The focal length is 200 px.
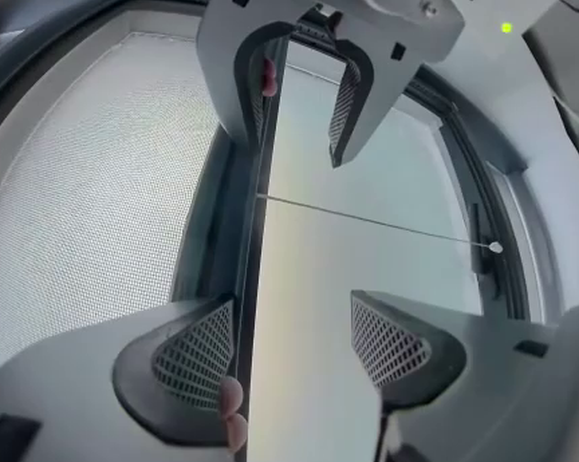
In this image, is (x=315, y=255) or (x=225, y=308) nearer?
(x=225, y=308)

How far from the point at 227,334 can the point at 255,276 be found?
37 mm

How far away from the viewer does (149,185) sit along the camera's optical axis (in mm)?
180

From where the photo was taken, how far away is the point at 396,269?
249 millimetres

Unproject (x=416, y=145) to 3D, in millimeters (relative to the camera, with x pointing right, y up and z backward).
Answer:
(280, 181, -373)

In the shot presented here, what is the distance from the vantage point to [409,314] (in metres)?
0.08

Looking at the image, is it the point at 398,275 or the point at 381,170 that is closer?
the point at 398,275

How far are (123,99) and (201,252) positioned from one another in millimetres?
263

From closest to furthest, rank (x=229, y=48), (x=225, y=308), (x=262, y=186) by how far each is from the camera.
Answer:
(x=229, y=48) < (x=225, y=308) < (x=262, y=186)

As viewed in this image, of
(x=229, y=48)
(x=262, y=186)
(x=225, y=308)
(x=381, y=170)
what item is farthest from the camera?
(x=381, y=170)

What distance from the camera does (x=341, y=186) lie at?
10.26 inches

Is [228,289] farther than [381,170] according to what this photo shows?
No

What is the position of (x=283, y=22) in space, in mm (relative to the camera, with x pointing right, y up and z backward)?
(-3, 88, -59)

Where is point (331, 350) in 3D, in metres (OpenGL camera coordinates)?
(0.042, -0.122, -0.192)

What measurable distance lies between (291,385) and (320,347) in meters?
0.04

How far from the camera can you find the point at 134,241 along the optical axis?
0.16 metres

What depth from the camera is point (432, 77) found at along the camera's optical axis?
0.33m

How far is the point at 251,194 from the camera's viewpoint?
0.13 m

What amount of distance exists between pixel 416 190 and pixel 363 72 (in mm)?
302

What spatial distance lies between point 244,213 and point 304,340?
14.0 centimetres

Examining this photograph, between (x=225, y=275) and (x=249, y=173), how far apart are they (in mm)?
68

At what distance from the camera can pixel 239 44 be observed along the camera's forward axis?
0.219 feet

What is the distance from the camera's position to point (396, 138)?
35.2 cm
